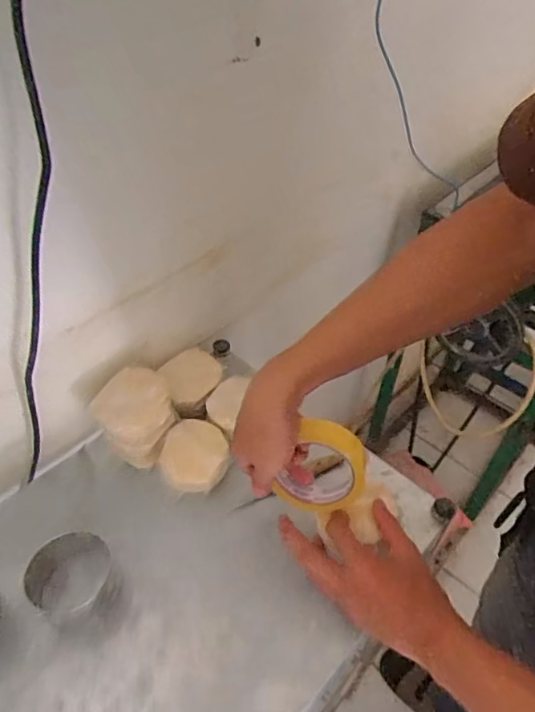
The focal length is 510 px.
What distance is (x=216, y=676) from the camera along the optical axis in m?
0.463

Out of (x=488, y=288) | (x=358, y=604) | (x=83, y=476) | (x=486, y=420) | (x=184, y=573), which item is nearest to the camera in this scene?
(x=488, y=288)

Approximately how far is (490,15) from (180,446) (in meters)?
1.126

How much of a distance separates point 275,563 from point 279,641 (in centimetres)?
7.7

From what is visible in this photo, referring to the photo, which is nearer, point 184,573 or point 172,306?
point 184,573

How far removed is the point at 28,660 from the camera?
46.7 cm

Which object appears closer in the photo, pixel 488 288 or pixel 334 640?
pixel 488 288

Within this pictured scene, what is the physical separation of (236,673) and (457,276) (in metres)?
0.396

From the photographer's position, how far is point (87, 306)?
22.17 inches

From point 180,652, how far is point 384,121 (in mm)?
737

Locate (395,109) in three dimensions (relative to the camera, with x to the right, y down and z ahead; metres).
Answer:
(0.189, -0.367, 0.757)

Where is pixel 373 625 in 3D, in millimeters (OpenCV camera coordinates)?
(91, 232, 442)

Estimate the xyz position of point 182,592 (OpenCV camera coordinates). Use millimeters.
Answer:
(-85, 237, 513)

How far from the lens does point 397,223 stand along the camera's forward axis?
3.126 feet

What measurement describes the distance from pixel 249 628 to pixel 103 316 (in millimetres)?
361

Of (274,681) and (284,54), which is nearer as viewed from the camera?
(274,681)

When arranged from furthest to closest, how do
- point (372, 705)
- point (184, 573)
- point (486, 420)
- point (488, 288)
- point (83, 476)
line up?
point (486, 420) → point (372, 705) → point (83, 476) → point (184, 573) → point (488, 288)

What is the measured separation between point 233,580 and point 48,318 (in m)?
0.333

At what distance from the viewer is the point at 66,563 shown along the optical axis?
1.669ft

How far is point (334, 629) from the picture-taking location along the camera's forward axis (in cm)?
49.9

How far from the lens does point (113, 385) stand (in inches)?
22.57

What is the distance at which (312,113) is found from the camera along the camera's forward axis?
2.245 ft

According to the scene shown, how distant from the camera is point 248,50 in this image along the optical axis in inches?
21.03
